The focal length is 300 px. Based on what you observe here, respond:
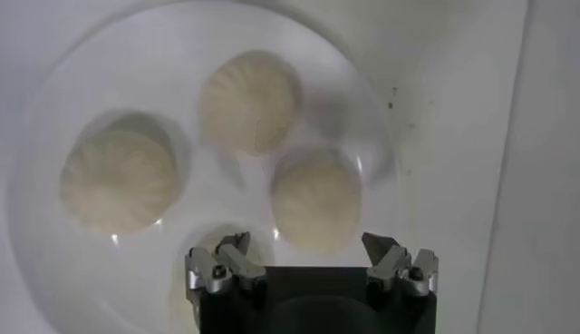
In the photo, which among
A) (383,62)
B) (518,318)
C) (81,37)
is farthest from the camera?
(518,318)

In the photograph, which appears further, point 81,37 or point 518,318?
point 518,318

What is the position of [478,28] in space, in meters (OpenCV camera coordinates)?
(0.198, -0.152, 0.319)

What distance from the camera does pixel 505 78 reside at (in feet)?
1.08

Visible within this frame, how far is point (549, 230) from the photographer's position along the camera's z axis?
1.149 ft

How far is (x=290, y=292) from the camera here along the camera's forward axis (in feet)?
0.47

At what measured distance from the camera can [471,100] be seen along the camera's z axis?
0.32m

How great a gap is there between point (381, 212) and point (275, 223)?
10.5cm

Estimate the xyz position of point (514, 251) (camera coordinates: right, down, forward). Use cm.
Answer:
(25.3, 9.3, 34.1)

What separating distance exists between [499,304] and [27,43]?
521 millimetres

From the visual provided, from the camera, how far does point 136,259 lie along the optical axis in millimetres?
254

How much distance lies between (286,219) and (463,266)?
207 mm

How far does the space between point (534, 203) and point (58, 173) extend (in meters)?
0.47

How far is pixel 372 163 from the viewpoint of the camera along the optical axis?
0.29 meters

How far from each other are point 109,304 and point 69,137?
141 mm

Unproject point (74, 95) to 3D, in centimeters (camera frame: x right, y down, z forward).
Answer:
(-16.5, -5.6, 22.4)

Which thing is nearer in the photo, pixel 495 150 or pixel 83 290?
pixel 83 290

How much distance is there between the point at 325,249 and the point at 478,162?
0.635 ft

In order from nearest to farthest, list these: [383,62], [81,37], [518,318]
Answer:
[81,37] < [383,62] < [518,318]

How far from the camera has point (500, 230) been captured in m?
0.34

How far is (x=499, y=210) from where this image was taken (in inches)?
13.16

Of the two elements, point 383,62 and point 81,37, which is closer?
point 81,37

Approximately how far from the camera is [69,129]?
0.746 ft
